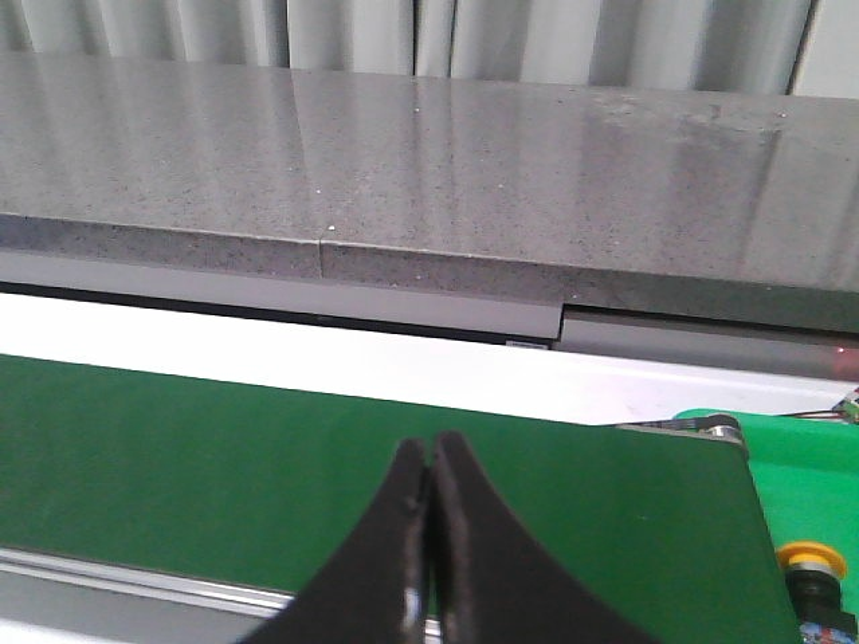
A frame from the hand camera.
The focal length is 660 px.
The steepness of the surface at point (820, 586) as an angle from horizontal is 11°.
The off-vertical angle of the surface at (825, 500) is 88°.
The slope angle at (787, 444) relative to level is 70°.
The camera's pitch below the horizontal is 35°.
